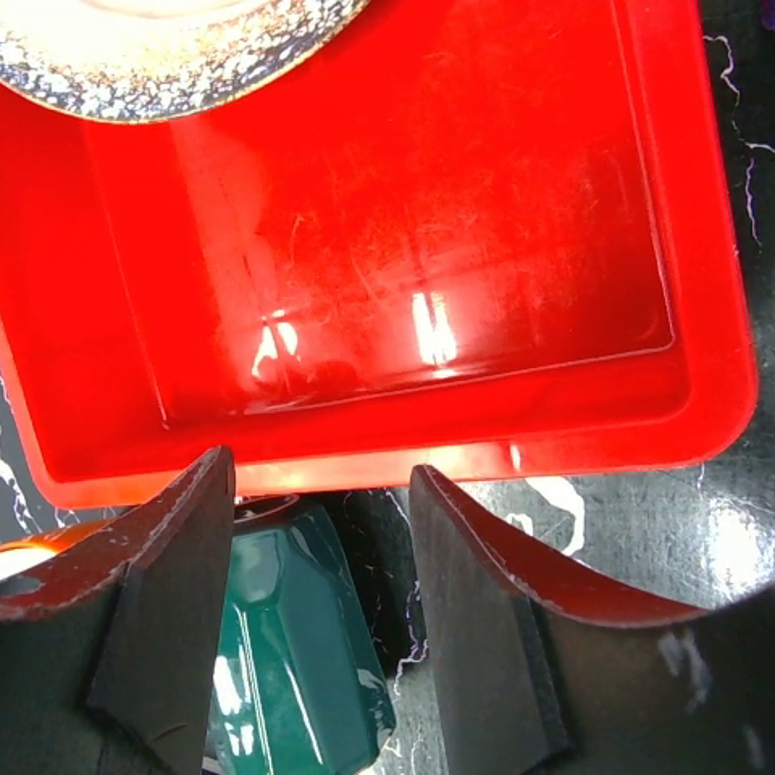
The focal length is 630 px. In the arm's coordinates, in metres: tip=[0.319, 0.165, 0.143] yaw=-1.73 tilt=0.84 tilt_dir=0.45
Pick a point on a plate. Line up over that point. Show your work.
Plate: pixel (102, 60)
Where the gripper would land: (438, 412)
Gap right in the picture ≈ -0.152 m
Gap up in the picture ≈ 0.133 m
Picture right, in the arm's axes = (cos(yaw), sin(yaw)) = (cos(-1.73), sin(-1.73)) = (-0.159, -0.987)
Picture up, in the arm's axes = (-sin(yaw), cos(yaw)) = (0.987, -0.159)
Move = gap right * picture right + gap up * picture up = -0.152 * (-0.159, -0.987) + 0.133 * (0.987, -0.159) = (0.155, 0.129) m
New position = tip + move = (0.319, 0.165) + (0.155, 0.129) = (0.474, 0.294) m
Distance to move = sqrt(0.155^2 + 0.129^2) = 0.202 m
Already lined up (within 0.02 m)? 0.202 >= 0.02, so no
